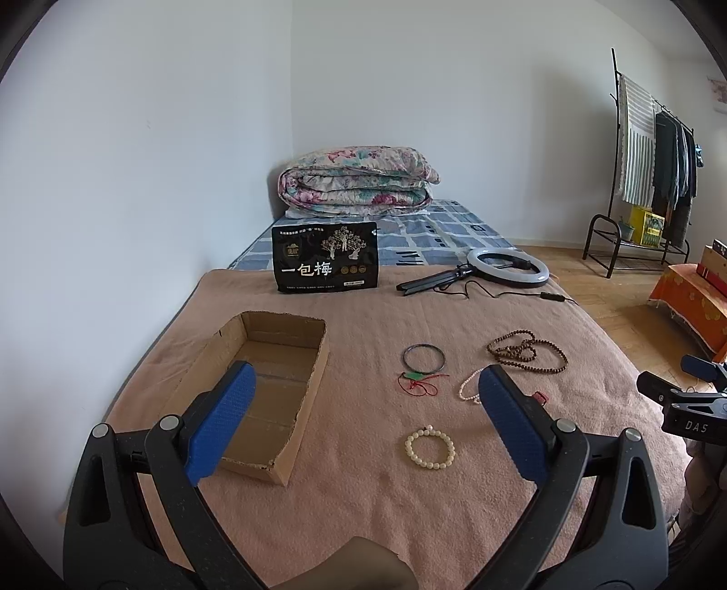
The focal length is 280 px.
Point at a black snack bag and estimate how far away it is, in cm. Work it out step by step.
Pixel: (326, 257)
Endpoints: (272, 260), (378, 255)
Apparent size = √((378 - 272)² + (260 - 255)²) = 106 px
Real size ≈ 23.4 cm
Distance from the camera = focal length × real size / apparent size = 280 × 23.4 / 106 = 61.8 cm
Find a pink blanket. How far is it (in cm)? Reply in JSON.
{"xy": [363, 499], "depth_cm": 23.4}
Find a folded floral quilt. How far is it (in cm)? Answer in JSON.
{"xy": [359, 182], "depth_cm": 119.7}
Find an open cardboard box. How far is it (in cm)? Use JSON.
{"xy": [267, 385], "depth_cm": 37.3}
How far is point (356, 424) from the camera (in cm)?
32.6
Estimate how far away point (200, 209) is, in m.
0.64
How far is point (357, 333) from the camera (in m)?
0.50
